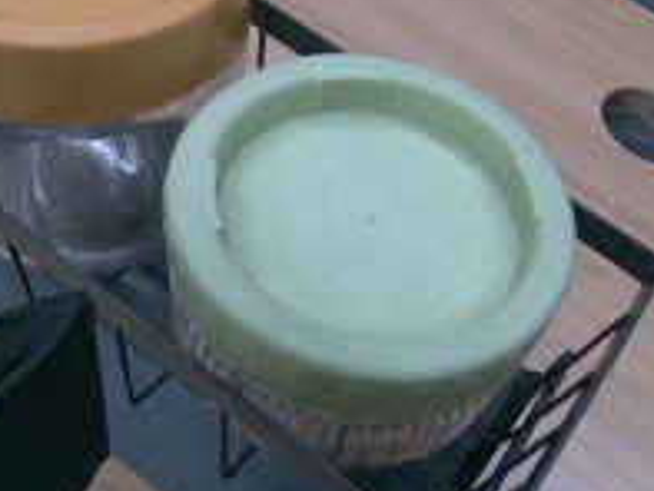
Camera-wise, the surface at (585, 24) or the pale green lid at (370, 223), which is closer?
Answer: That's the pale green lid at (370, 223).
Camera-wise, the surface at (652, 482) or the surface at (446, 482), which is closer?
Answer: That's the surface at (446, 482).
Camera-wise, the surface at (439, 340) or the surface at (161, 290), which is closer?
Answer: That's the surface at (439, 340).
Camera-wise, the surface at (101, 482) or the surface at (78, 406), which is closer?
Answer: That's the surface at (78, 406).
